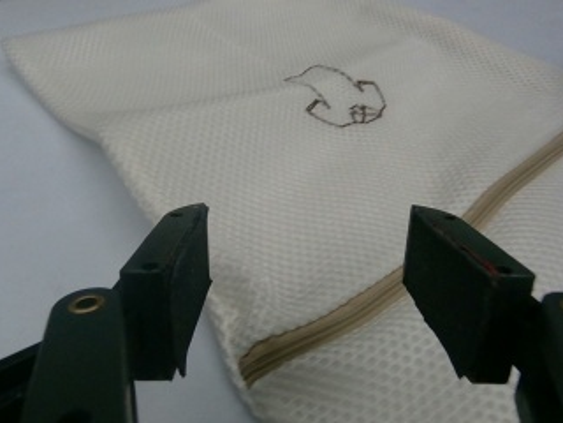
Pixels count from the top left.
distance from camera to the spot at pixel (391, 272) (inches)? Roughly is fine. Estimated at 7 inches.
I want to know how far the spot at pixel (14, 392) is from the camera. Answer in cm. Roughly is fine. About 6 centimetres from the camera.
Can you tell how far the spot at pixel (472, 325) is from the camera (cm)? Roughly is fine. Its depth is about 7 centimetres.
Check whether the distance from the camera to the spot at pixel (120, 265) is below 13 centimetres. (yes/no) no
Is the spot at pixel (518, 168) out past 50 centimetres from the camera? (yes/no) no
